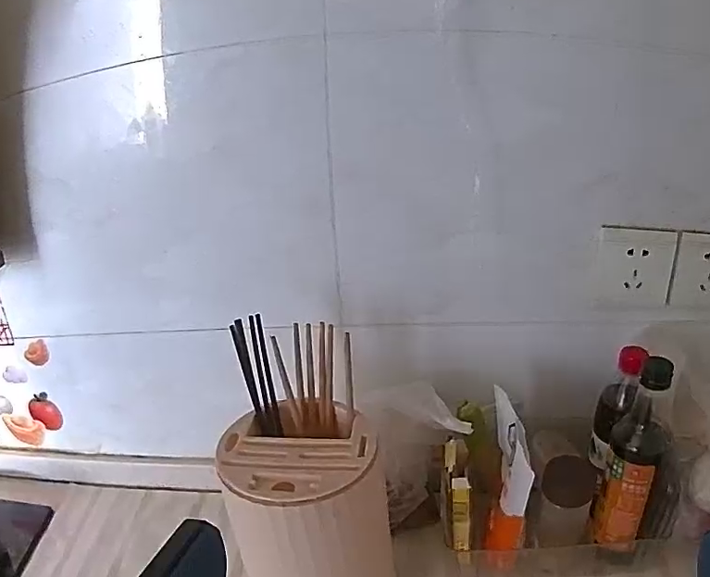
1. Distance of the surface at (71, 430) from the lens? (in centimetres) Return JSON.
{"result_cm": 68.2}
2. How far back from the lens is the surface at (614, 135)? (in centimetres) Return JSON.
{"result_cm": 46.9}
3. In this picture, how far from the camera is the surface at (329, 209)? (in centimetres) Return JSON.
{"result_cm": 53.1}
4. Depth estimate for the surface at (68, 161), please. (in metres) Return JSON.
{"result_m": 0.533}
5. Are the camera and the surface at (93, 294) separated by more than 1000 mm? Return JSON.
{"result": false}
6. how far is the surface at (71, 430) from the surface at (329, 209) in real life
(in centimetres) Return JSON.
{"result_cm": 46.3}
